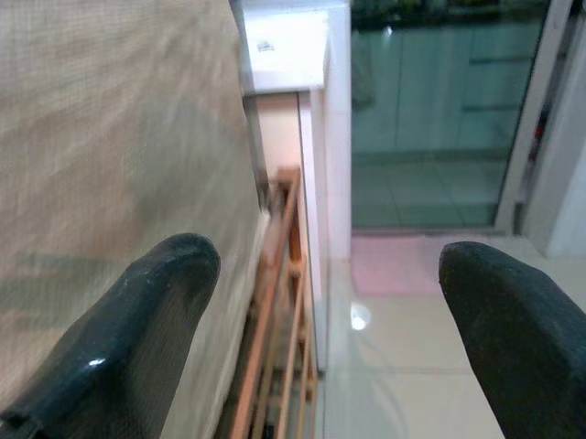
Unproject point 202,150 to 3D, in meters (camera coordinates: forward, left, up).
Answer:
(0.233, 0.058, 0.046)

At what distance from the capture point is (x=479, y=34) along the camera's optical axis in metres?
1.041

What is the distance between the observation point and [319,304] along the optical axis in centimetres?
79.1

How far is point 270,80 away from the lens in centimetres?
52.2

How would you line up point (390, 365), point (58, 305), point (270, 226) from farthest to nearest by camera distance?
point (390, 365)
point (270, 226)
point (58, 305)

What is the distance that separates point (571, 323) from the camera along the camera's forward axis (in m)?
0.061

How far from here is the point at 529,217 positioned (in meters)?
1.269

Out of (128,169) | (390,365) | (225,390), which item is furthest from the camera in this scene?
(390,365)

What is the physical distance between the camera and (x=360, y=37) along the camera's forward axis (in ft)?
3.538

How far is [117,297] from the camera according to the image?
6.6 cm

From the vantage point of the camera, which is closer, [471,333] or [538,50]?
[471,333]

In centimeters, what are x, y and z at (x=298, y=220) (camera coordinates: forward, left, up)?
(65.9, -0.7, 0.3)

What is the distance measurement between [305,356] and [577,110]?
1006 mm

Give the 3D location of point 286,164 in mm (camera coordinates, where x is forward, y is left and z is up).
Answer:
(609, 14, 97)

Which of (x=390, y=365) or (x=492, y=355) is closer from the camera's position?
(x=492, y=355)

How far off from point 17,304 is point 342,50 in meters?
1.010

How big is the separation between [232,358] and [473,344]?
0.685 ft

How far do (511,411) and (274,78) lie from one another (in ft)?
1.688

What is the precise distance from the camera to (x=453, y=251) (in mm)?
95

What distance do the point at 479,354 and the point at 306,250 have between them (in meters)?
0.616

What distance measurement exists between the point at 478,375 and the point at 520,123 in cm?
129.4

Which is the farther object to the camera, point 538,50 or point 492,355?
point 538,50

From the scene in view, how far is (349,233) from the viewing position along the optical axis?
4.123ft
